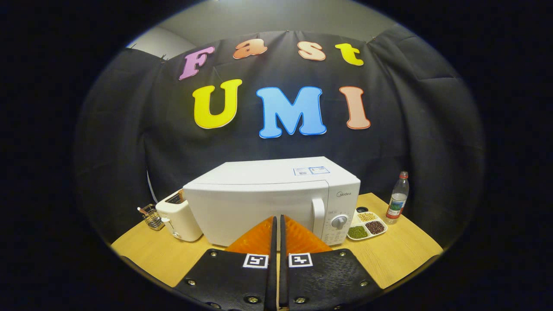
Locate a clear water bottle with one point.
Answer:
(397, 198)

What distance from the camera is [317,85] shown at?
0.632 metres

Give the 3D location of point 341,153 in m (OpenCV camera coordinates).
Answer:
(0.312, -0.044, 0.679)

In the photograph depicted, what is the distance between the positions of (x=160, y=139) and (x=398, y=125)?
1480 millimetres

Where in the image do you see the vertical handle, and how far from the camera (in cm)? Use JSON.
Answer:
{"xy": [318, 214], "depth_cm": 23.6}

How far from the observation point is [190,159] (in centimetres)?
69.3

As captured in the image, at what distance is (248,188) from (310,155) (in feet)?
1.625

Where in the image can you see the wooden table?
(406, 255)

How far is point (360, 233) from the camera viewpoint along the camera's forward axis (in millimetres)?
330

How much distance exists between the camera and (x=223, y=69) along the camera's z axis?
2.072 ft

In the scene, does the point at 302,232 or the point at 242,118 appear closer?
the point at 302,232

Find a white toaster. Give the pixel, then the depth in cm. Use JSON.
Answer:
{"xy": [178, 218], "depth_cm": 30.4}

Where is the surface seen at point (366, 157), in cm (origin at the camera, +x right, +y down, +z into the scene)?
(46.5, -2.3, 66.7)

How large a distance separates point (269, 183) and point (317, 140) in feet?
1.597

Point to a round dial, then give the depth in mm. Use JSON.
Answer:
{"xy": [339, 222], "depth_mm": 259}

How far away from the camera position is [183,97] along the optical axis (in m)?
0.636

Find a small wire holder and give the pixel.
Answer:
(151,216)

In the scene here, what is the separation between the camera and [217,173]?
0.360 m

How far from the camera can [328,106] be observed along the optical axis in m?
0.647

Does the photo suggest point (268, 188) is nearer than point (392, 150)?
Yes

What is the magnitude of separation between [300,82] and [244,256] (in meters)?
0.796

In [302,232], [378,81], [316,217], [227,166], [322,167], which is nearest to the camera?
[302,232]

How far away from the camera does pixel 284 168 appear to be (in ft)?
1.210
